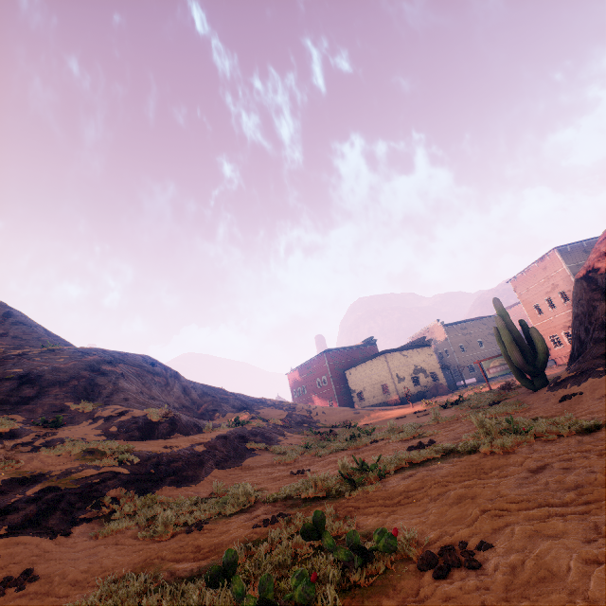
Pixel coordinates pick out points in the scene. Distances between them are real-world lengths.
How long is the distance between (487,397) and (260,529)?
15322 mm

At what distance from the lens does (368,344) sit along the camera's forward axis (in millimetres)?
58250

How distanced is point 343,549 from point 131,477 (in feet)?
25.7

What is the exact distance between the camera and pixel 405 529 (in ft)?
10.6

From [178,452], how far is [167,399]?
47.3ft

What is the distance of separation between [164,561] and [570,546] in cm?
472

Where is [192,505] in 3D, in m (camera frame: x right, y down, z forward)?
(-2.47, 4.53, 6.79)

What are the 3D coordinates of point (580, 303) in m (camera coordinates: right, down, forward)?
(11.60, 0.02, 12.65)

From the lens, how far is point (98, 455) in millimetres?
9078

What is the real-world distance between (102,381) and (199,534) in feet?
52.7

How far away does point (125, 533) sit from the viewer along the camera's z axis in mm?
5676

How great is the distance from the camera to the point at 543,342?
1195cm

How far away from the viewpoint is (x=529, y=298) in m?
35.9

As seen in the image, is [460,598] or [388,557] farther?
[388,557]

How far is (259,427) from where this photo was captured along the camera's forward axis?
1753 centimetres

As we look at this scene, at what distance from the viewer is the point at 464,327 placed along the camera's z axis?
5834cm

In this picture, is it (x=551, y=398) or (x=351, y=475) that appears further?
(x=551, y=398)

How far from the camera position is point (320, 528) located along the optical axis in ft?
9.45

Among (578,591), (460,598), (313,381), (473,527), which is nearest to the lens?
(578,591)

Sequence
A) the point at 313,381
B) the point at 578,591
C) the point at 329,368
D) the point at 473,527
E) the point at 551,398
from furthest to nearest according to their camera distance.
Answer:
the point at 313,381 → the point at 329,368 → the point at 551,398 → the point at 473,527 → the point at 578,591

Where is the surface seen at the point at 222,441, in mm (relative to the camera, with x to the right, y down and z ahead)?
(-3321, 5690, 12430)

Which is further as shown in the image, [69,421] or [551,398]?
[69,421]

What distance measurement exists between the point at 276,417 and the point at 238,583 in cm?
2453
